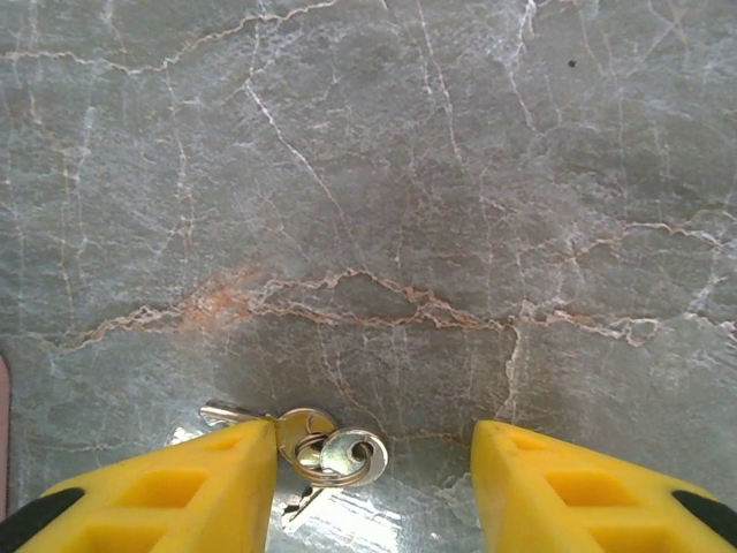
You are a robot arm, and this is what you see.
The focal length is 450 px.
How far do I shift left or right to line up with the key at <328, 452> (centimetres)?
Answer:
Left by 1.0 centimeters
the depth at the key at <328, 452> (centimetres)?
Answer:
9.4 centimeters
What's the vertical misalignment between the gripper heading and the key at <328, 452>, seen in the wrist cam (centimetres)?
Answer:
Down by 0.3 centimeters
